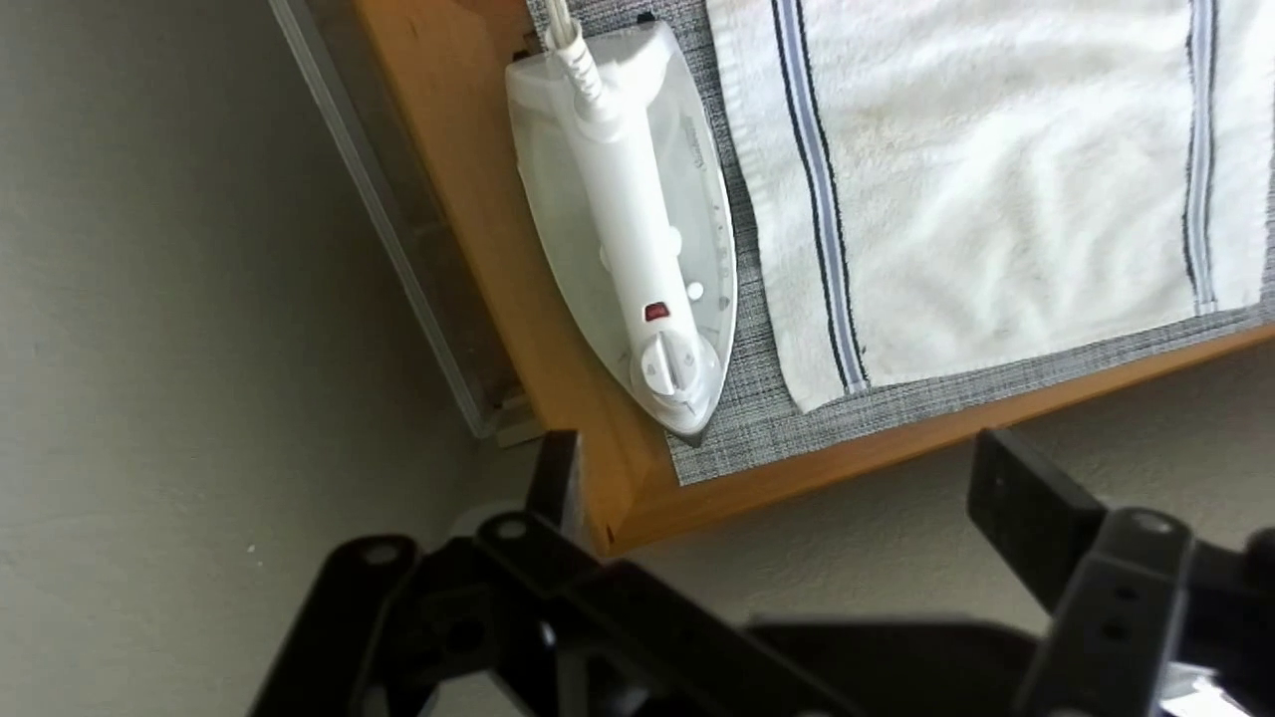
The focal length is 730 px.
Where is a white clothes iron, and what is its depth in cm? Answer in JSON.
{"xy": [613, 137], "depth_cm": 31.3}
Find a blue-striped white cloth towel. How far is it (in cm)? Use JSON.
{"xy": [1002, 147], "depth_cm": 43.6}
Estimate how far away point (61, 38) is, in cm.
53.2
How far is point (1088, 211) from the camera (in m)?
0.45
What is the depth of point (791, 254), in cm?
45.6
